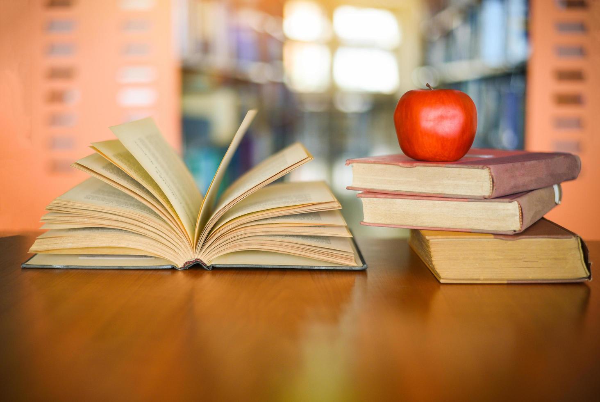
Let me know the length of the red hardcover book at pixel 464,174. In cm, please.
20.1
Let me know the length of the maroon book cover at pixel 498,170. In cm, please.
21.0
Let me know the length of the stack of books. In cm, please.
20.9
the red apple how wide
In cm, please.
7.6
If I'm looking through this camera, how far away is the red apple? In cm, please.
72.3
